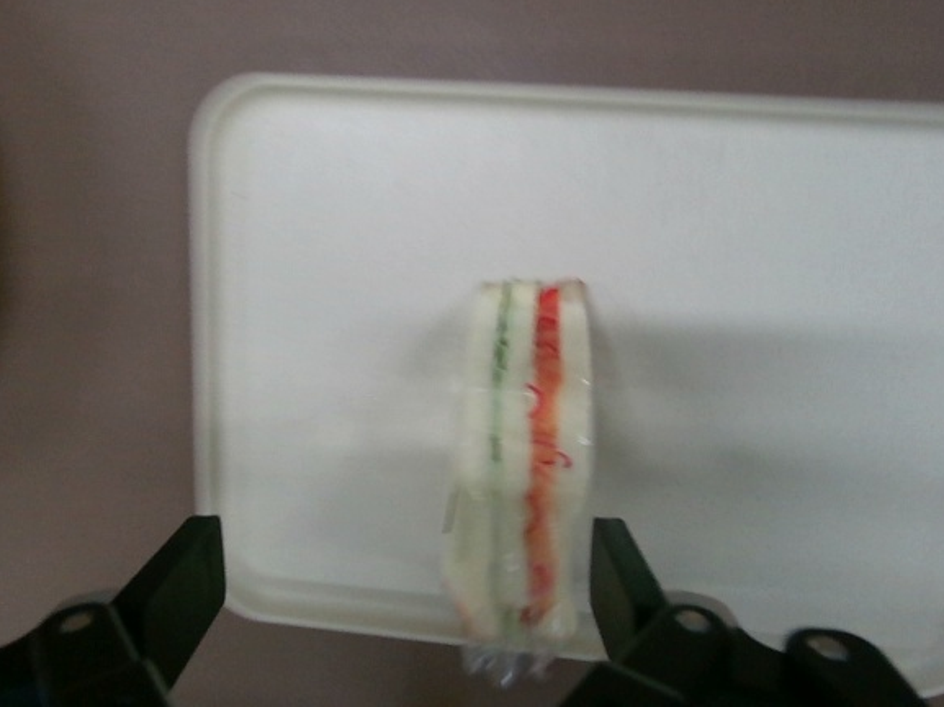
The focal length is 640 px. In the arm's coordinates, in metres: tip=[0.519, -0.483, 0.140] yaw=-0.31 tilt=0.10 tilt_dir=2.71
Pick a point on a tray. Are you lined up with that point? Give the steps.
Tray: at (773, 252)
Where the gripper would land: (454, 409)
Gap right in the picture ≈ 0.136 m
Gap up in the picture ≈ 0.064 m
Picture right, in the arm's axes = (cos(yaw), sin(yaw)) = (cos(-0.31), sin(-0.31)) = (0.952, -0.305)
Picture up, in the arm's axes = (-sin(yaw), cos(yaw)) = (0.305, 0.952)
Move = gap right * picture right + gap up * picture up = 0.136 * (0.952, -0.305) + 0.064 * (0.305, 0.952) = (0.149, 0.019) m
Target = tip + move = (0.519, -0.483) + (0.149, 0.019) = (0.668, -0.464) m
Distance to move = sqrt(0.149^2 + 0.019^2) = 0.150 m
Lined up (within 0.02 m)? 0.150 >= 0.02, so no
